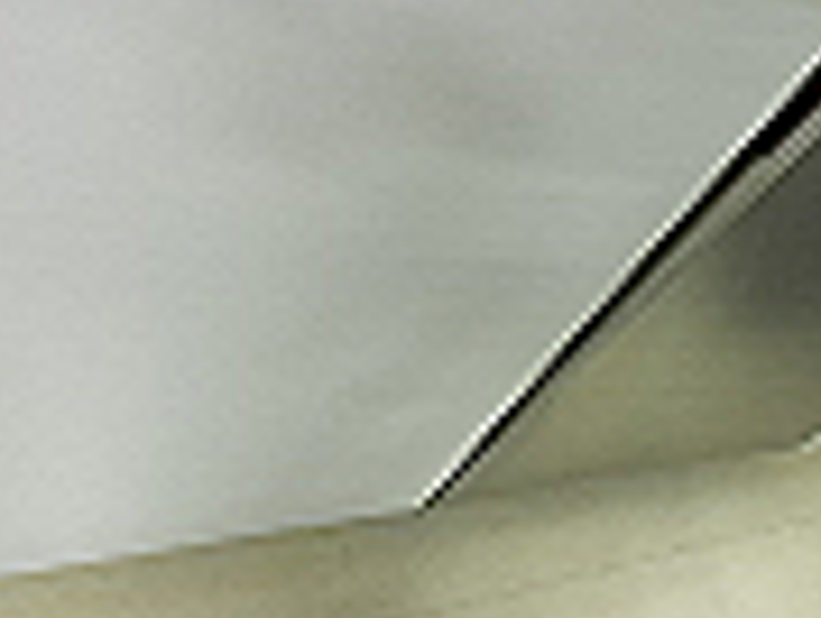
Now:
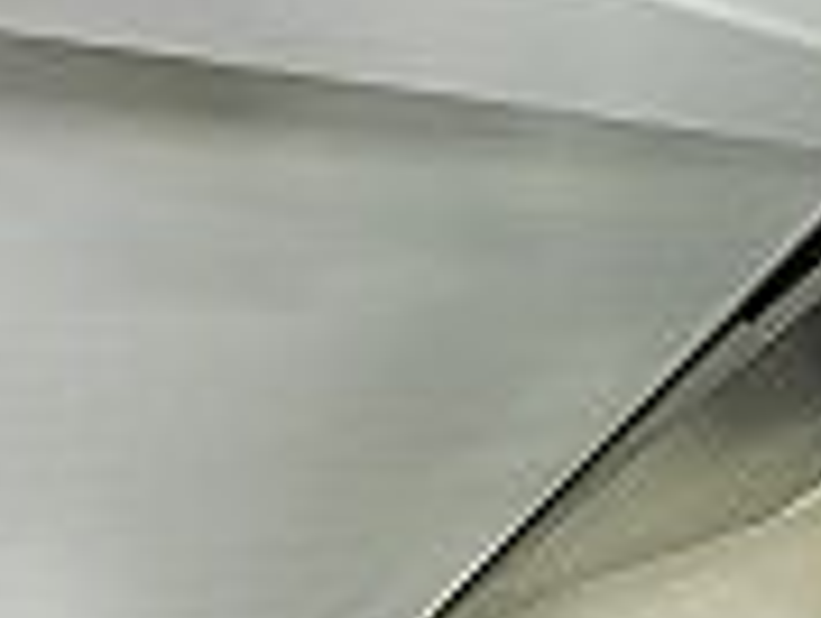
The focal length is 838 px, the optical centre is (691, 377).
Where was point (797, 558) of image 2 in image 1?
out of view
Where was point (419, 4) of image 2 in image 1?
out of view
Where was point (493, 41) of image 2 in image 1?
out of view
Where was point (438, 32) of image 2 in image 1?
out of view
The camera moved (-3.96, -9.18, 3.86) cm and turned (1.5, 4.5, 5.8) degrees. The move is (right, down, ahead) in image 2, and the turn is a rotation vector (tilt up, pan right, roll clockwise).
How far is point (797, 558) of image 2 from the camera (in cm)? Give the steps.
Same point in image 1: out of view, so can't triangulate
Depth by eye ≈ 144.7 cm
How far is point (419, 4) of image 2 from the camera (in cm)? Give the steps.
Same point in image 1: out of view, so can't triangulate
Depth by eye ≈ 16.7 cm
